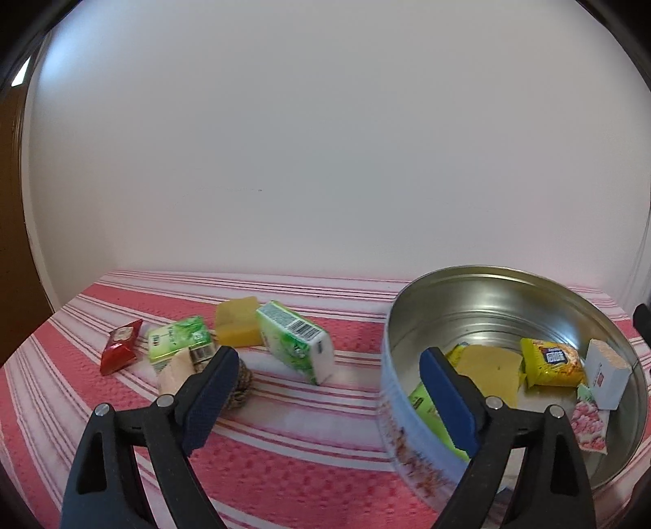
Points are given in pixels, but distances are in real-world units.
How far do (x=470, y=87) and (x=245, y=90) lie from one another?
303 millimetres

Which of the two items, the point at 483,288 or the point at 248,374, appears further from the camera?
the point at 483,288

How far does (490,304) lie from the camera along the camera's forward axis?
0.744 ft

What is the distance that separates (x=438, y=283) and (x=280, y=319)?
0.148 m

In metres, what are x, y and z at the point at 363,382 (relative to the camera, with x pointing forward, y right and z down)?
(0.194, 0.031, 0.088)

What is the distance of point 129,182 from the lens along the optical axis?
366 mm

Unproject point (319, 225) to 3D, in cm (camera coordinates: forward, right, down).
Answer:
(34.5, -0.9, -7.0)

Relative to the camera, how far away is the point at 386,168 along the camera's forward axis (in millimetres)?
293

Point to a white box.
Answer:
(608, 372)

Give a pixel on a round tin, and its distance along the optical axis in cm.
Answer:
(407, 415), 10.0 cm

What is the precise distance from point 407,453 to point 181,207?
17.60 inches

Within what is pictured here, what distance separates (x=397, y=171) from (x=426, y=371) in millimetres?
265

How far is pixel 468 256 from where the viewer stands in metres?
0.326

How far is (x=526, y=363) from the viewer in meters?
0.169

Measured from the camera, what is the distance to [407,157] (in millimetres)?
281

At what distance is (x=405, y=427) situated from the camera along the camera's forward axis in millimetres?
104

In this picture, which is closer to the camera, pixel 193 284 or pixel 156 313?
pixel 156 313

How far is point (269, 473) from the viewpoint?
4.87 inches

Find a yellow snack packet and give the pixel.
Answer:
(551,362)

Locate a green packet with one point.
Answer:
[427,407]

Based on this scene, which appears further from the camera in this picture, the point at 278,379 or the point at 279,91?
the point at 279,91

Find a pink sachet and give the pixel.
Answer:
(588, 423)

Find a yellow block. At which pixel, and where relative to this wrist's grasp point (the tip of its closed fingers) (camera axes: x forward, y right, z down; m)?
(237, 328), offset (0.097, -0.085, 0.015)
